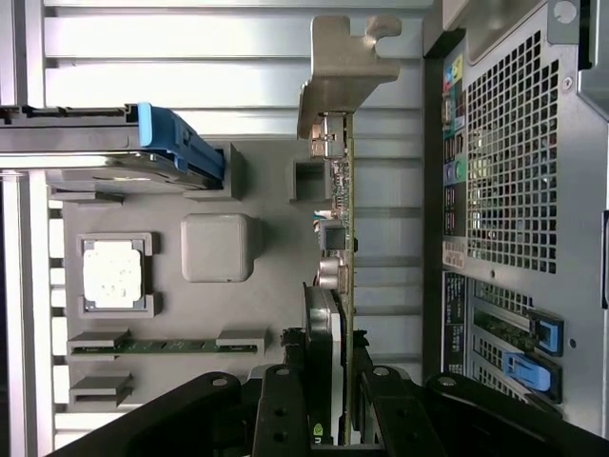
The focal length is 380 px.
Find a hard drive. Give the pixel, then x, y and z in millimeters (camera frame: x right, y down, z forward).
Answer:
(96, 162), at (-83, -29, 150)

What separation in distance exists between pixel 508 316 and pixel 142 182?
9.25 inches

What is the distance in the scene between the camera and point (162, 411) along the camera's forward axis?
86mm

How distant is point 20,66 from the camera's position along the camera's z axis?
0.296 metres

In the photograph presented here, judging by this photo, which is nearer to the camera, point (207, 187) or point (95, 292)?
point (207, 187)

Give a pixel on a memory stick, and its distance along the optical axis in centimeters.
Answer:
(166, 346), 28.5 centimeters

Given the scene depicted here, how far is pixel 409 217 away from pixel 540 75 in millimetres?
147

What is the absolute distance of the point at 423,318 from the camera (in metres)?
0.290

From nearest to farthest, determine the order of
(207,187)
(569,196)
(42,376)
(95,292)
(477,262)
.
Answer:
(569,196), (477,262), (207,187), (95,292), (42,376)

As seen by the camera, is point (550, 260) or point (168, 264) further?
point (168, 264)

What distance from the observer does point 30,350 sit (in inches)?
11.94

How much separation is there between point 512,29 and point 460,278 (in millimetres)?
170

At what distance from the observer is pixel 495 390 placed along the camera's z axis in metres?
0.098

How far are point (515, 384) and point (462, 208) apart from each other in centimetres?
11.2

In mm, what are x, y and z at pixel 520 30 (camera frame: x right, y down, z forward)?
(109, -101, 185)

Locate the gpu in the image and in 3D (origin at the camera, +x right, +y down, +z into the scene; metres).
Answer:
[347,239], at (0.017, 0.002, 0.142)

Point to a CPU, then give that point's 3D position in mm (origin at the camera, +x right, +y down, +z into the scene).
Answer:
(115, 274), at (-142, 31, 282)

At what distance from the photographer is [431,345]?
0.953 feet

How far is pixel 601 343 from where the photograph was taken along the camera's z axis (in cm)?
13.7

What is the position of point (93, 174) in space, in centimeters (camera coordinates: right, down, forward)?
(-9.7, -2.7, 17.3)

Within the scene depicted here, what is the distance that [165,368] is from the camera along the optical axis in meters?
0.300
